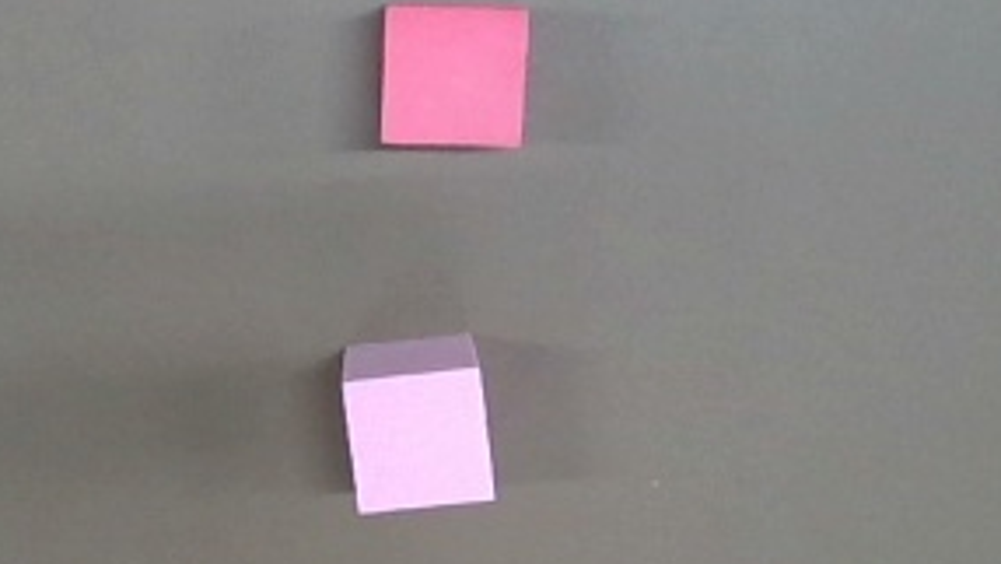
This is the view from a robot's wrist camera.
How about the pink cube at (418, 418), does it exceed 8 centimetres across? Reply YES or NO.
NO

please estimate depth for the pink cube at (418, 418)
58.8 centimetres

